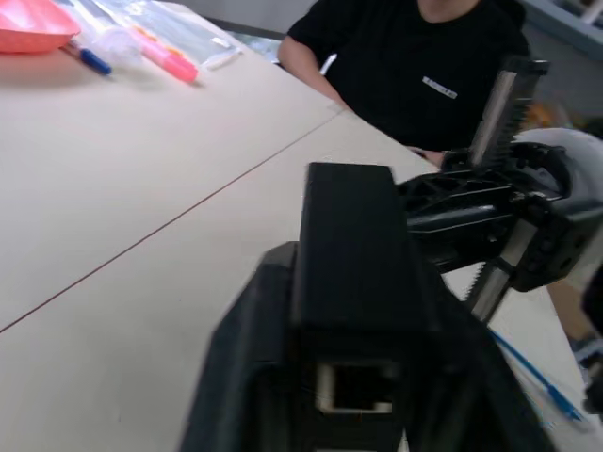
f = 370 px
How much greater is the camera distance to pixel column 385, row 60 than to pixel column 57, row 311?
roughly 24.6 inches
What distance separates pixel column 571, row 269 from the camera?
roughly 5.2 inches
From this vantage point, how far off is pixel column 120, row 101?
roughly 13.3 inches
